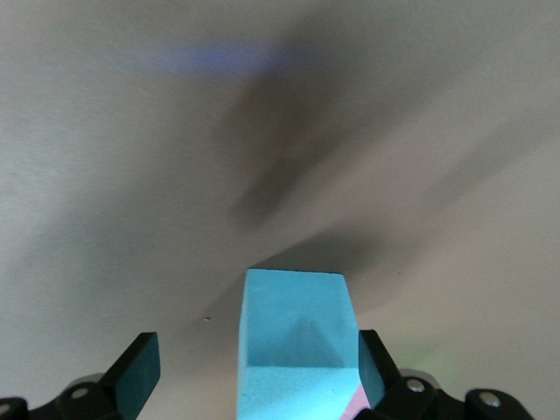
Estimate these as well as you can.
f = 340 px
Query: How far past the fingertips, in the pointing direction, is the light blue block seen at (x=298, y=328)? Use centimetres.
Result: 0.6 cm.
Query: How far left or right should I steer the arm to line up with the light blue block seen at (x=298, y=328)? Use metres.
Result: Right 0.019 m.
